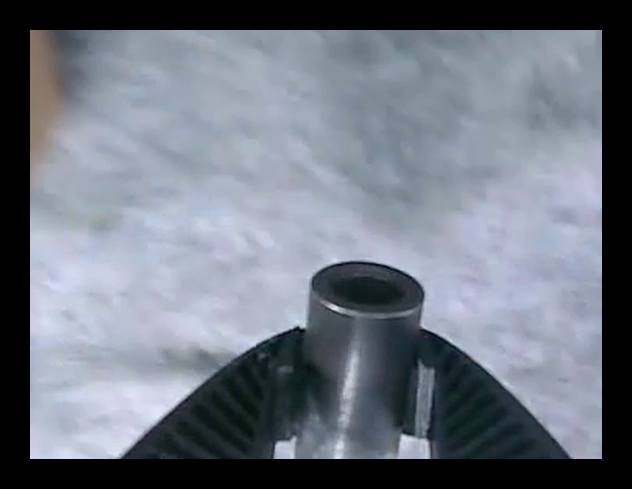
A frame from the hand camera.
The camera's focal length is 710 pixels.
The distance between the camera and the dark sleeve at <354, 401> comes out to 11.2cm.
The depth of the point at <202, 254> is 15.8cm.
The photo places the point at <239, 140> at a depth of 14.1cm.
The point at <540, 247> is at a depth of 14.9cm.
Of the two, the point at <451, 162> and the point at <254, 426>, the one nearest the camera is the point at <254, 426>.
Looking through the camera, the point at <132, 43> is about 13.1cm away.
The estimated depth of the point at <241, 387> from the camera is 11.2cm.
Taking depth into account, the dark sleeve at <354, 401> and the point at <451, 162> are 5.4cm apart.
